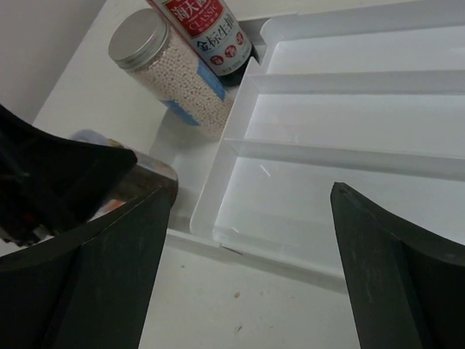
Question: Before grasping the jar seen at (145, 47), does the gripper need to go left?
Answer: yes

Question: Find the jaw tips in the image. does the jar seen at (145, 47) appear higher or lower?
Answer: higher

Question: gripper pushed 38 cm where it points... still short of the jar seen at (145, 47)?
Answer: no

